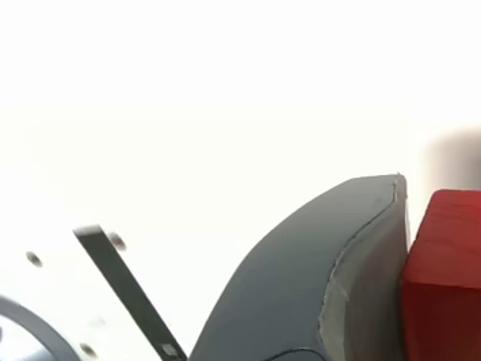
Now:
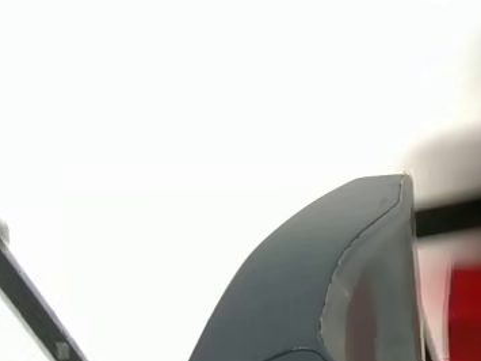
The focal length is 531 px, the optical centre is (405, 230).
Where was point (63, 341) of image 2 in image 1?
[168, 343]
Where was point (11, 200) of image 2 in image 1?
[127, 216]
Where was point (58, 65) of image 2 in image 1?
[173, 96]
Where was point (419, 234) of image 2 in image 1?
out of view
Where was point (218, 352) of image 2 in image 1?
on the gripper
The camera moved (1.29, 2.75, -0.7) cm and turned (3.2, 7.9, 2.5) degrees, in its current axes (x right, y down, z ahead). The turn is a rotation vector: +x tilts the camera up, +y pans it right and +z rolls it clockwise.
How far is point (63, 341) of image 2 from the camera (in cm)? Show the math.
Same point in image 1: (168, 343)
Lens distortion: small
Corrected for the turn = (168, 343) rotated by (-3.2, -7.9, -2.5) degrees = (76, 397)
Disparity in y = 397 - 341 = 56 px
Pixels from centre = 397 - 230 = 167 px
Depth = (focal length × move down - pixels from centre × move ahead) / disparity = (531 × 2.75 - 167 × (-0.7)) / 56 = (1460.25 - (-116.9)) / 56 = 1577.15 / 56 = 28.2 cm
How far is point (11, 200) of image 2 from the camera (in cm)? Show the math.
Same point in image 1: (127, 216)
Lens distortion: too large to triangulate
Depth by eye ≈ 24.2 cm
